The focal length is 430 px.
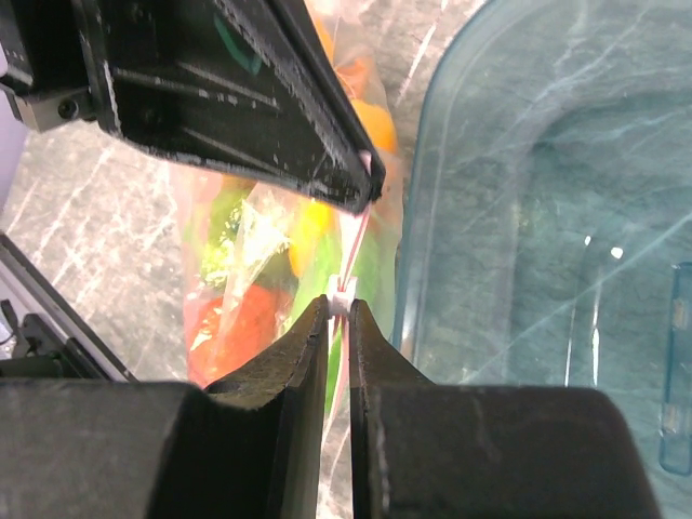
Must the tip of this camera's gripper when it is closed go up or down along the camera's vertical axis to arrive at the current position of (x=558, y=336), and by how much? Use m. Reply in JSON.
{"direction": "down", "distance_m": 0.028}

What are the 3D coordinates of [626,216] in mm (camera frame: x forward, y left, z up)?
(233, -151, 22)

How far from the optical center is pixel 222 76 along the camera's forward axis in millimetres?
121

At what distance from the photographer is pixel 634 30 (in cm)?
23.7

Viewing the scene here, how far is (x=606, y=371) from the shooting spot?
23.2 centimetres

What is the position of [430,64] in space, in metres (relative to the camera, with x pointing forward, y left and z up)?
(0.295, -0.054, 0.135)

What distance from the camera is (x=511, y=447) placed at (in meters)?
0.031

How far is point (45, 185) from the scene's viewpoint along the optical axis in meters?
0.535

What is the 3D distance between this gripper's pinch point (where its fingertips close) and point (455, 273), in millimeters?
146

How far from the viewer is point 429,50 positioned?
29.6cm

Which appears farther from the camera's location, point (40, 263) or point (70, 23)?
point (40, 263)

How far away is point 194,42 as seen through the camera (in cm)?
11.8

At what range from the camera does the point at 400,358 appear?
0.301 ft

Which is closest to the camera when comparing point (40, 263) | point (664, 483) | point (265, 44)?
point (265, 44)

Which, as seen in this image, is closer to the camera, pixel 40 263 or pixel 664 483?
pixel 664 483

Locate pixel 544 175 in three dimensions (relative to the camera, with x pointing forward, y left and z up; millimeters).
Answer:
(255, -115, 49)

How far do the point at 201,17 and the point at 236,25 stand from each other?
0.042ft

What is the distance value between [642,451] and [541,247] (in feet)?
0.392

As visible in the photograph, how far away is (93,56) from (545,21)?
0.256m

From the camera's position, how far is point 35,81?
0.117m

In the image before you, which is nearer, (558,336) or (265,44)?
(265,44)

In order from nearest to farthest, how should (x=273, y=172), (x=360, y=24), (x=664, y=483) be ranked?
1. (x=273, y=172)
2. (x=664, y=483)
3. (x=360, y=24)

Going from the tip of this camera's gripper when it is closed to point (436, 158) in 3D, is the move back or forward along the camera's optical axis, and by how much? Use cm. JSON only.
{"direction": "forward", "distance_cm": 6.1}

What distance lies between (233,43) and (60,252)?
1.678ft

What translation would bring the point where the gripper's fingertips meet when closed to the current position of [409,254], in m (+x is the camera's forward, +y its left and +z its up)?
(0.069, -0.033, 0.020)

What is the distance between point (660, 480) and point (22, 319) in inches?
25.92

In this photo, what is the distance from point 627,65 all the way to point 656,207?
0.083 metres
